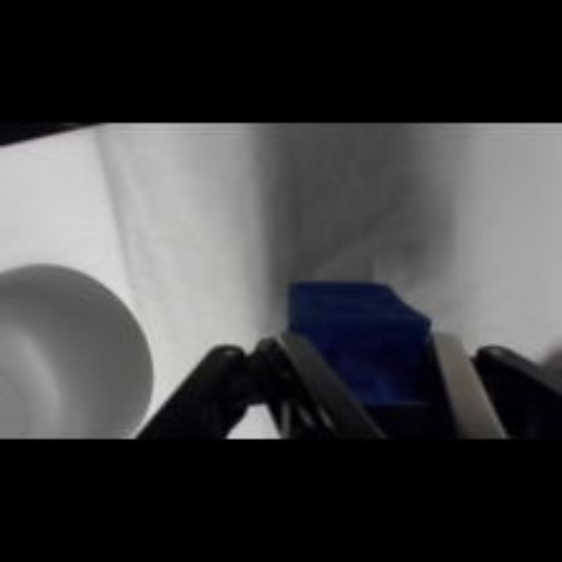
Query: What depth does the camera see the spot at (6, 355) at?
A) 0.11 m
B) 0.19 m
C) 0.06 m
Result: B)
Query: Along the viewing direction, how far away is the spot at (272, 146)?
A) 0.10 m
B) 0.89 m
C) 0.21 m
D) 0.43 m
Result: C)
Query: How far does the camera sit from the spot at (18, 214)?
A) 0.52 m
B) 0.24 m
C) 0.11 m
Result: B)
Query: Could you estimate how far the spot at (513, 209) is from the camera?
A) 0.29 m
B) 0.20 m
Result: B)
